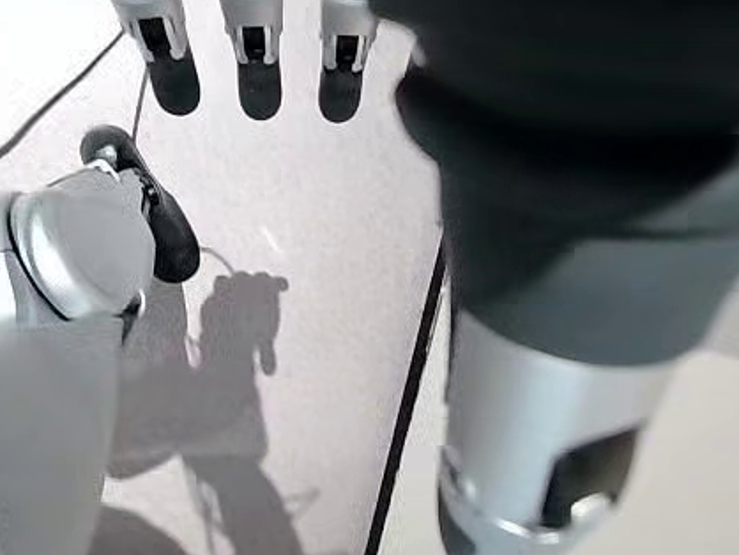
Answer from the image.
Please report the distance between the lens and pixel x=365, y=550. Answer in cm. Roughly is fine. That's 75 cm.
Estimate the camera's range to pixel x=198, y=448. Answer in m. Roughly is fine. The camera is 0.64 m from pixel x=198, y=448.
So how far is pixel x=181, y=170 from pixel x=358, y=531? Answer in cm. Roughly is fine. Straight line: 52 cm.
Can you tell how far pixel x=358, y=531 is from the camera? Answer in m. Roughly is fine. 0.74 m from the camera.
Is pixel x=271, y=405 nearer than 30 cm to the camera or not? no
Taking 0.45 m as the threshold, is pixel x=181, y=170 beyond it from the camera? yes
